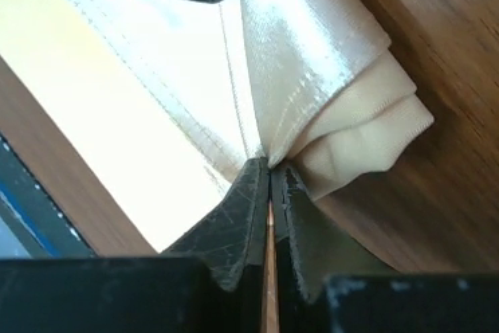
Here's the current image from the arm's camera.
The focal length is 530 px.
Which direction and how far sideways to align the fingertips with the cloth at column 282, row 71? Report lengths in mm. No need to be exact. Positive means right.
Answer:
3
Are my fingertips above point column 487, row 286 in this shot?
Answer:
yes
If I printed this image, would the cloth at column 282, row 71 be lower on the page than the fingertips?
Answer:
no
